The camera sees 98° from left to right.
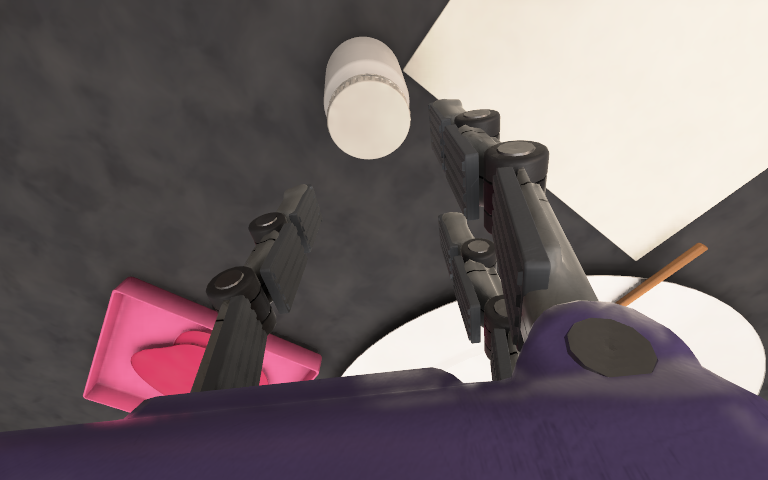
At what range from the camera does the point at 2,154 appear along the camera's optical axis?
317mm

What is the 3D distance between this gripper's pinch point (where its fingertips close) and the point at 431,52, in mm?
189

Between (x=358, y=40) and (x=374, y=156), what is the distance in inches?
3.40

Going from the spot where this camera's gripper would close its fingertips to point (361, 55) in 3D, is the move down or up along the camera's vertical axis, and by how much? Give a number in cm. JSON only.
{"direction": "up", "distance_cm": 10.8}

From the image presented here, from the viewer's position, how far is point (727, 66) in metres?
0.275

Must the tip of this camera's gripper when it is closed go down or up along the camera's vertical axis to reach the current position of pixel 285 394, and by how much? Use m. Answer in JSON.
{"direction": "down", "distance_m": 0.031}

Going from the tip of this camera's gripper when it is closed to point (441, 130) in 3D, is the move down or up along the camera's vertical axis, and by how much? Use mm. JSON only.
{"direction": "up", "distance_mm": 26}

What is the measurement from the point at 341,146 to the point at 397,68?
66mm

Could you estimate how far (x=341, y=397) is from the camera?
0.127 ft

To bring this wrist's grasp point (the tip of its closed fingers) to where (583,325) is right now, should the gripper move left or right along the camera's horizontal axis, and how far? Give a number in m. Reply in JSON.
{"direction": "right", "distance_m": 0.025}

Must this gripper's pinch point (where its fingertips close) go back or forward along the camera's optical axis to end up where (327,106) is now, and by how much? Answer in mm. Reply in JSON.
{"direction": "forward", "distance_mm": 79}

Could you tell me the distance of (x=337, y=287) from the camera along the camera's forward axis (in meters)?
0.411

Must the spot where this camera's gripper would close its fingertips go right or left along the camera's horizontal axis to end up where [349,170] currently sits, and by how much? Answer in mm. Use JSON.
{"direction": "left", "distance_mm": 30}

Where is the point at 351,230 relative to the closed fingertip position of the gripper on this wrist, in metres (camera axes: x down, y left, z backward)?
(0.002, 0.031, -0.219)

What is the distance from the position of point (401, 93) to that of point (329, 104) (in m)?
0.045

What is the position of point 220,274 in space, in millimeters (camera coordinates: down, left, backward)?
(11, 52, -106)

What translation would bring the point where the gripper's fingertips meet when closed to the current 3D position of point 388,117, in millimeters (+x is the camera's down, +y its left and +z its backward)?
(-66, -7, -67)

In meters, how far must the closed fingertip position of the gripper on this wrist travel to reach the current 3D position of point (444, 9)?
0.200

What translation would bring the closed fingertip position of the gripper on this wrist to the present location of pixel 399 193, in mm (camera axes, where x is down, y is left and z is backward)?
(-35, -20, -195)

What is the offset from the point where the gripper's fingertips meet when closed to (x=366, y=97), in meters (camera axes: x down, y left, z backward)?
(-0.075, 0.007, -0.057)
